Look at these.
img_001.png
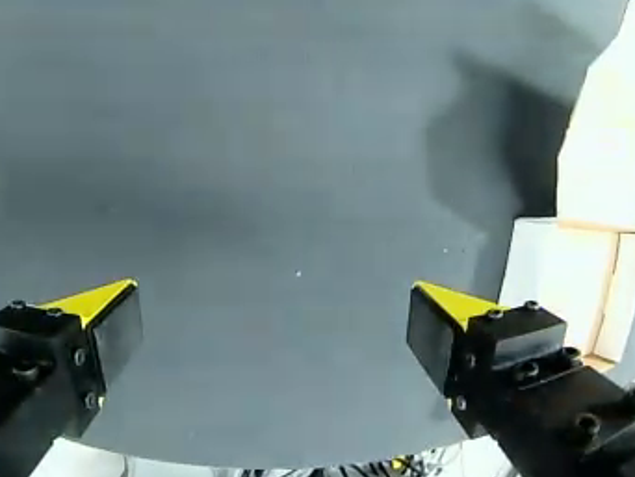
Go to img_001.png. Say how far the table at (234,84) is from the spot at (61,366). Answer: Roughly 17.5 cm.
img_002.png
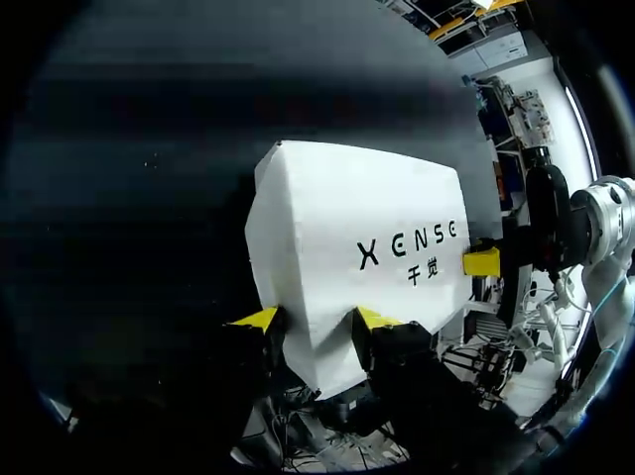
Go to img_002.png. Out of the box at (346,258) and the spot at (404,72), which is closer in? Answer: It's the box at (346,258).
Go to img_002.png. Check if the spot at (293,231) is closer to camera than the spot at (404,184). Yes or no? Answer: yes
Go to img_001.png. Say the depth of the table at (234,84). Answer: About 19.9 cm from the camera.
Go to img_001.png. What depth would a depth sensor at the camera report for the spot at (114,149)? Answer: Estimated at 18.6 cm.
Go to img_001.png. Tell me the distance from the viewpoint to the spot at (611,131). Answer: The spot at (611,131) sits about 20.6 cm away.
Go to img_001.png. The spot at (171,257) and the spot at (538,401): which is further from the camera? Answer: I'd go with the spot at (171,257).
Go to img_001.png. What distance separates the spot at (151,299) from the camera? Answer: It's about 20.8 cm away.
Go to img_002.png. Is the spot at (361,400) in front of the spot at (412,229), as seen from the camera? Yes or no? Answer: no
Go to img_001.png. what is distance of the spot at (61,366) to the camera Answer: Approximately 6.5 cm.
